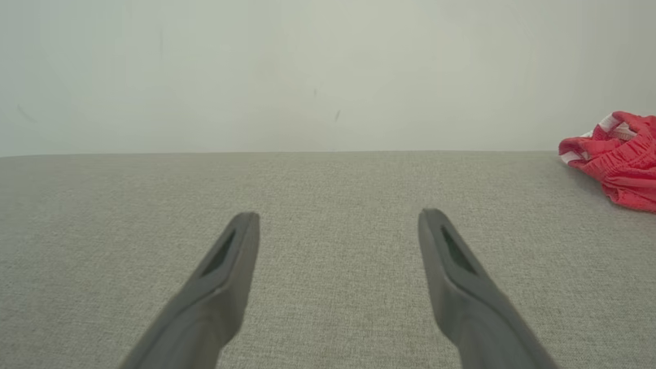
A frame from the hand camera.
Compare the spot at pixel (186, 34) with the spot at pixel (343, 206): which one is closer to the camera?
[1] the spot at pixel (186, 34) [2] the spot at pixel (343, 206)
2
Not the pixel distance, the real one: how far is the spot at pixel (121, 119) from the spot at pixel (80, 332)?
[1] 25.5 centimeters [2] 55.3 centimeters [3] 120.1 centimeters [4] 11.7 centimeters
2
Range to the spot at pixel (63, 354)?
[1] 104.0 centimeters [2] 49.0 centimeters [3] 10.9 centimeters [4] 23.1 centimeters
4
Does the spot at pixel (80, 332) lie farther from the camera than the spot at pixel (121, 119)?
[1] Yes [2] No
2
